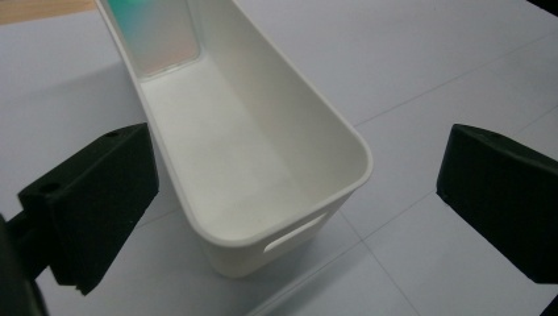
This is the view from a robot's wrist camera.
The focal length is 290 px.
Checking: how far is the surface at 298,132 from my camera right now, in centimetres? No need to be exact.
Roughly 21 centimetres.
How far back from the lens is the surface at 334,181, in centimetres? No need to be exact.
Roughly 19 centimetres.
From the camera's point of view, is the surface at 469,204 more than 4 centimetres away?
Yes.
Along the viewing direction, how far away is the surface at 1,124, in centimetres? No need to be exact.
Roughly 24 centimetres.
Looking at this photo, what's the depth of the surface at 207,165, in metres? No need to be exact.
Roughly 0.24 metres.
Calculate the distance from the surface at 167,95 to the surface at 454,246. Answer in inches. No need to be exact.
Roughly 11 inches.
